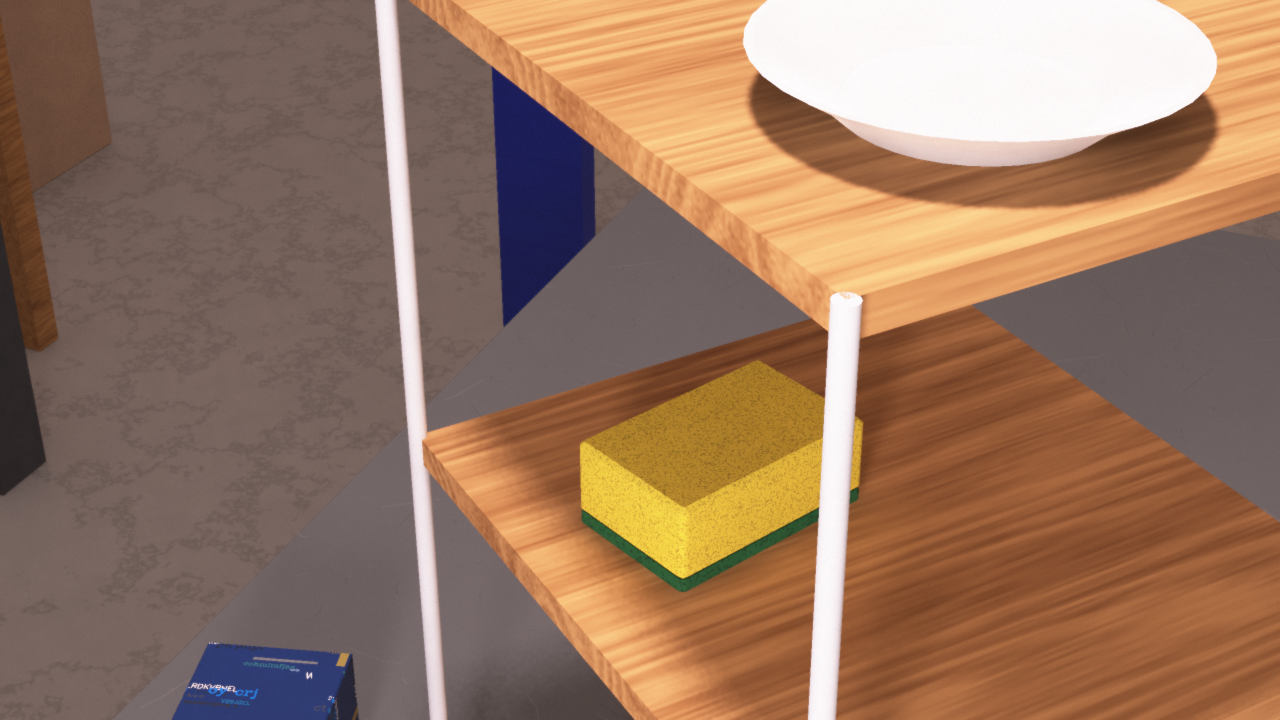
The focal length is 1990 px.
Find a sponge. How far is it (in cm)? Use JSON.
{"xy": [710, 475], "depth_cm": 77.6}
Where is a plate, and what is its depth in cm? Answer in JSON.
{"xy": [983, 71], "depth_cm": 64.4}
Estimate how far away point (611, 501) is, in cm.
79.3
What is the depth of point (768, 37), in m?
0.631
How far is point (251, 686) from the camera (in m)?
0.982
